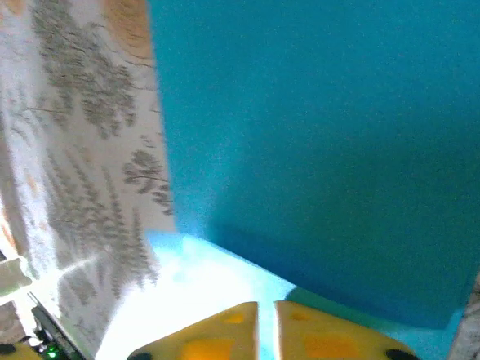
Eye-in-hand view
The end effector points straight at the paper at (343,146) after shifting 2 cm right and 5 cm up.
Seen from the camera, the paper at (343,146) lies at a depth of 7 cm.
